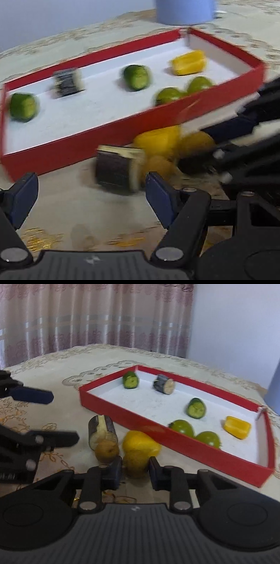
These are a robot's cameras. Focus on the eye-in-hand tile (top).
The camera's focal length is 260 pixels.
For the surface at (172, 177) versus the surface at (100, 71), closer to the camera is the surface at (172, 177).
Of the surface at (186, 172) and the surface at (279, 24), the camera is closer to the surface at (186, 172).
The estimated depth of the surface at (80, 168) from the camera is 24.0 cm.
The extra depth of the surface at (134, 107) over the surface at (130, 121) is 7.1 cm.
